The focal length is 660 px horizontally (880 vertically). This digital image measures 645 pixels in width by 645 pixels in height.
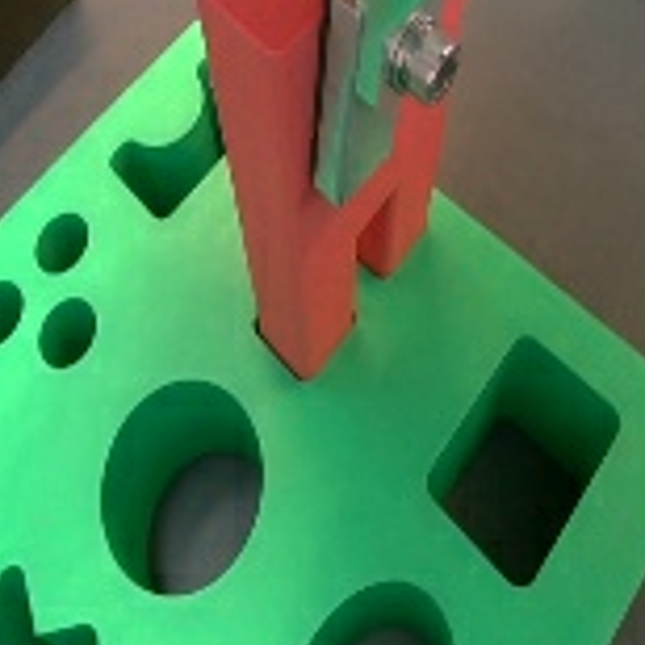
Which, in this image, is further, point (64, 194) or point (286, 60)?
point (64, 194)

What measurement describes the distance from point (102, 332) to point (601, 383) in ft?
0.540

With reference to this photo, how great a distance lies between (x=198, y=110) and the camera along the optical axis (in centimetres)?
26.6

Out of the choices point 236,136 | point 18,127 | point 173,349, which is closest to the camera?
point 236,136

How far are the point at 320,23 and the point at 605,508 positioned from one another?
0.139 m

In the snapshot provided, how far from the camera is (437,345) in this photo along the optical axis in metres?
0.219

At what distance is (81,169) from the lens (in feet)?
0.851

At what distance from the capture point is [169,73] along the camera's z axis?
0.904 ft

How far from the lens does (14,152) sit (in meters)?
0.334

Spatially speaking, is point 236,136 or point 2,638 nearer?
point 236,136

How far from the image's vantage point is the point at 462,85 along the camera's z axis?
32.2cm

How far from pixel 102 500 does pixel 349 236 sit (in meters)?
0.104

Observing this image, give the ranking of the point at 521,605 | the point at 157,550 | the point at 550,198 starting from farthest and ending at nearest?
the point at 550,198 → the point at 157,550 → the point at 521,605

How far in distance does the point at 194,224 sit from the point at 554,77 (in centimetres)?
18.6

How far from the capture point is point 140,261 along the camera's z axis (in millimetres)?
240

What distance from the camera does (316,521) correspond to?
0.659ft

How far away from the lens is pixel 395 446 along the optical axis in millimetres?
207

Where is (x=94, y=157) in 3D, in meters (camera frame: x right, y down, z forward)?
(-0.095, -0.051, 0.261)

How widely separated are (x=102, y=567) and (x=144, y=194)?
0.431 ft

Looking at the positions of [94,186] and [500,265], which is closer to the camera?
[500,265]

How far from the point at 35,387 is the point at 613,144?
25.5cm

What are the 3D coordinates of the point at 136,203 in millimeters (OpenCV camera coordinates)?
(-73, -35, 251)

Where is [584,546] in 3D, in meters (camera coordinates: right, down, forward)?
(0.072, 0.046, 0.193)
